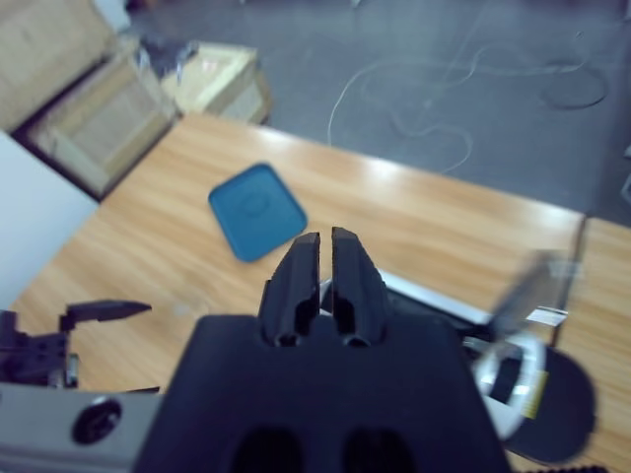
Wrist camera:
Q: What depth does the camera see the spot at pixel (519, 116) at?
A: 160.5 centimetres
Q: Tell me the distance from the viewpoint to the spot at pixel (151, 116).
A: 100.0 centimetres
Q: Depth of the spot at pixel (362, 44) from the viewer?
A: 222.0 centimetres
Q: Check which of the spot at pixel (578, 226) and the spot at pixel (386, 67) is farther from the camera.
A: the spot at pixel (386, 67)
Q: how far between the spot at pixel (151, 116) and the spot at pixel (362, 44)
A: 187.1 centimetres
